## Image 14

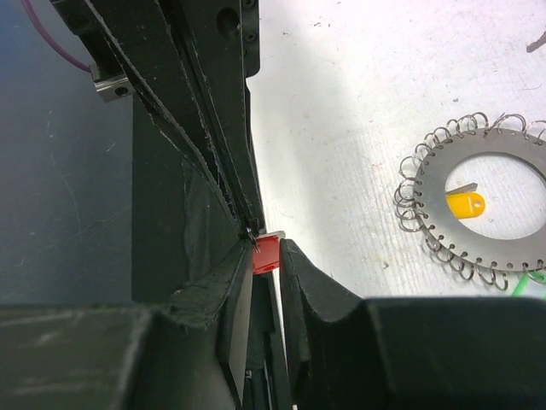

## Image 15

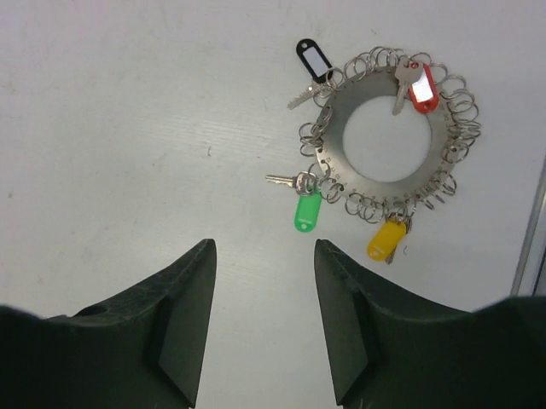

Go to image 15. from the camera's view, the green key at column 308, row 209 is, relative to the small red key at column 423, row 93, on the left.
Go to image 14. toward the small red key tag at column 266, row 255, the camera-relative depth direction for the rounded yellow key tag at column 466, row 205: closer
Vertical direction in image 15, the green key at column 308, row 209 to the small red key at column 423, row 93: up.
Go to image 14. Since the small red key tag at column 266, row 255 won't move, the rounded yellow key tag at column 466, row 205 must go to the left in the image to meet it.
